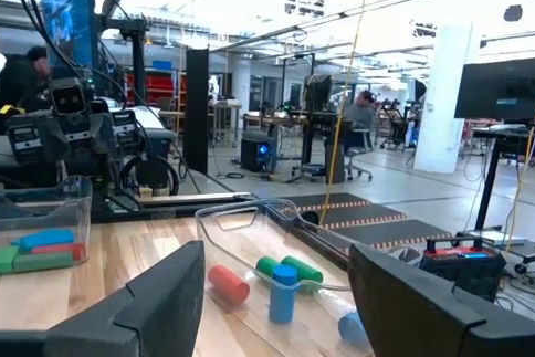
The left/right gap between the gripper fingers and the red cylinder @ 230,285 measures 3.5 cm to the left.
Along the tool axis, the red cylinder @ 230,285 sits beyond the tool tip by 29.7 cm.
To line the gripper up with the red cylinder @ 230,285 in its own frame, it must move 21.8 cm down.
